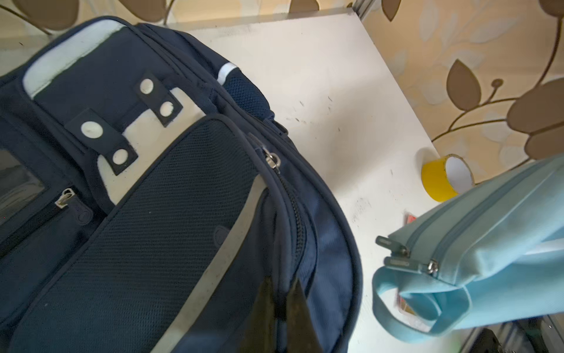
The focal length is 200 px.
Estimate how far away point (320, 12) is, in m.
0.496
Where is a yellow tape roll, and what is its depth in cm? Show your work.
Position in the image: (447, 178)
Edges: (424, 187), (468, 167)
Span in pixels = √((468 - 424)² + (187 - 167)²) = 48 px
True span ≈ 9.8 cm
Depth = focal length · true span / span in pixels = 200 · 9.8 / 48 = 40.8 cm
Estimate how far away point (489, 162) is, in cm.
46.0
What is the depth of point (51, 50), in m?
0.211
